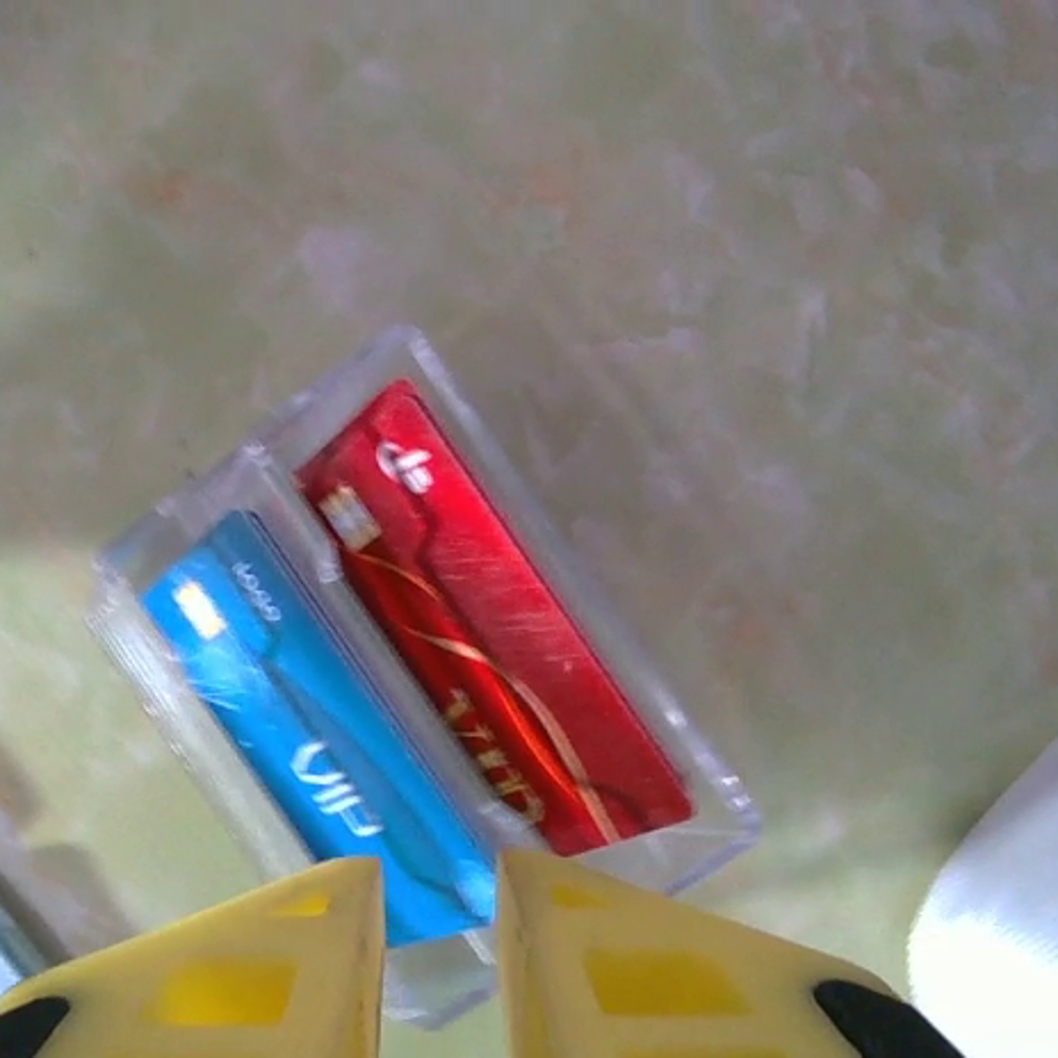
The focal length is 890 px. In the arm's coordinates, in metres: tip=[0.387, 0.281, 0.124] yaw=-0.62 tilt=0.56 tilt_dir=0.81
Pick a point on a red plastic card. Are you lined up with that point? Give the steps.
Red plastic card: pixel (486, 628)
Where the gripper would land: (407, 800)
Error right in the image ≈ 0.014 m
Error up in the image ≈ 0.030 m
Image right, in the arm's axes = (cos(yaw), sin(yaw)) = (cos(-0.62), sin(-0.62)) = (0.814, -0.581)
Image up, in the arm's axes = (-sin(yaw), cos(yaw)) = (0.581, 0.814)
Move = error right × image right + error up × image up = 0.014 × (0.814, -0.581) + 0.030 × (0.581, 0.814) = (0.029, 0.016) m
New position = tip + move = (0.387, 0.281) + (0.029, 0.016) = (0.416, 0.297) m
Length of the move = √(0.029² + 0.016²) = 0.033 m
Lined up (within 0.02 m)? 0.033 ≥ 0.02, so no
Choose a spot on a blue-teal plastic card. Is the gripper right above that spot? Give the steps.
Blue-teal plastic card: pixel (315, 739)
Where the gripper would land: (407, 800)
Error right in the image ≈ -0.016 m
Error up in the image ≈ 0.011 m
Image right, in the arm's axes = (cos(yaw), sin(yaw)) = (cos(-0.62), sin(-0.62)) = (0.814, -0.581)
Image up, in the arm's axes = (-sin(yaw), cos(yaw)) = (0.581, 0.814)
Move = error right × image right + error up × image up = -0.016 × (0.814, -0.581) + 0.011 × (0.581, 0.814) = (-0.007, 0.018) m
New position = tip + move = (0.387, 0.281) + (-0.007, 0.018) = (0.380, 0.299) m
Length of the move = √((-0.007)² + 0.018²) = 0.019 m
Lined up (within 0.02 m)? 0.019 < 0.02, so yes
